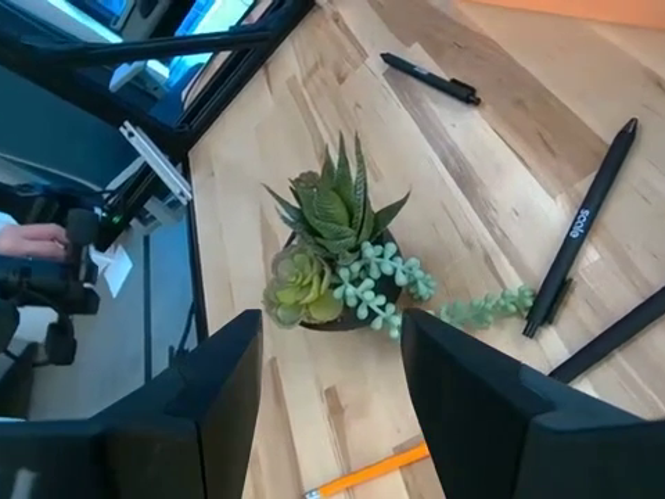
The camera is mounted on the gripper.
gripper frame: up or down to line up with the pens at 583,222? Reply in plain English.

Shift down.

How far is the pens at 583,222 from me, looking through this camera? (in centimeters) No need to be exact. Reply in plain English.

It's about 26 cm away.

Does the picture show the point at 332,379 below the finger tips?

Yes.

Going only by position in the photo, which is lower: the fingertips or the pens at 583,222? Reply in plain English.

In the photo, the fingertips appear lower than the pens at 583,222.

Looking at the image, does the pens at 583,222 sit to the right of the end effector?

Yes

